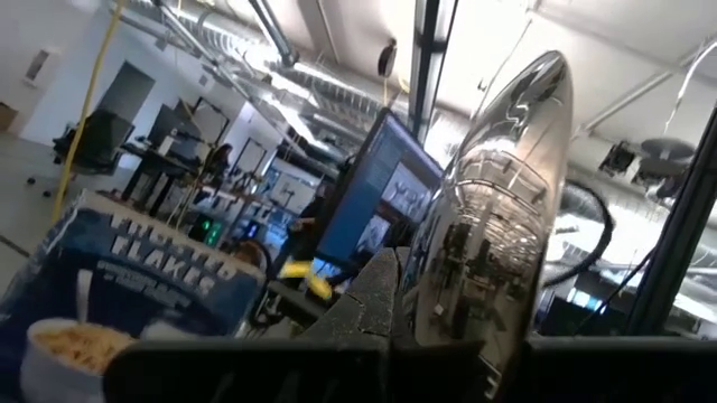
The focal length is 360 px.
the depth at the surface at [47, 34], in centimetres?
483.7 centimetres.
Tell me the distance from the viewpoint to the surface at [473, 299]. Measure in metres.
0.061 metres.
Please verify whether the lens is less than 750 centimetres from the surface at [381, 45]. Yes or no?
Yes.
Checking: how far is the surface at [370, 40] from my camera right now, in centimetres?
377.1 centimetres.
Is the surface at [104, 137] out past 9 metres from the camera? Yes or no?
No.
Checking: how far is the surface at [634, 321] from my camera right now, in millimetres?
514 millimetres.
